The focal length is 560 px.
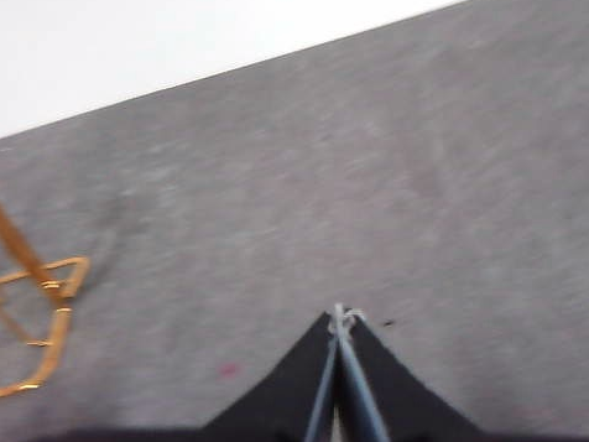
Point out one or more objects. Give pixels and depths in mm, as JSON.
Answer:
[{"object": "rack", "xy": [6, 294], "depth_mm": 433}]

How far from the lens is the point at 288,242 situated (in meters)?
0.384

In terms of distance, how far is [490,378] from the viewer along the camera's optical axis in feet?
0.823

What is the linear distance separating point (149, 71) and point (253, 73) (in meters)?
0.141

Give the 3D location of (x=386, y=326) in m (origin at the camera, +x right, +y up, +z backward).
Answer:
(0.049, -0.056, -0.296)

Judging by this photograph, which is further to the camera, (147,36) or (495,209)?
(147,36)

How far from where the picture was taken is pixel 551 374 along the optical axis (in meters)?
0.243

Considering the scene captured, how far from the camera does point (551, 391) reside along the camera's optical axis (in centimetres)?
23.7

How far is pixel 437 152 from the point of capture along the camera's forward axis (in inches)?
16.76

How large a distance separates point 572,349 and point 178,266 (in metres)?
0.257

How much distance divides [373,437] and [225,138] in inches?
19.69

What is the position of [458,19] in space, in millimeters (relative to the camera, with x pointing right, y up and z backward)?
(200, 247, -668)

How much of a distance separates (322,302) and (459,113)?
23.8 centimetres

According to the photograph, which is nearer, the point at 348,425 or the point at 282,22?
the point at 348,425

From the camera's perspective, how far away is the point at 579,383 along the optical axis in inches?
9.28

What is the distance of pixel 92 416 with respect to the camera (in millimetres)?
305

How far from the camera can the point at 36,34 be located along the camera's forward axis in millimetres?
708

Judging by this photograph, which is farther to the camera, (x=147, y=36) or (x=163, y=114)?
(x=147, y=36)
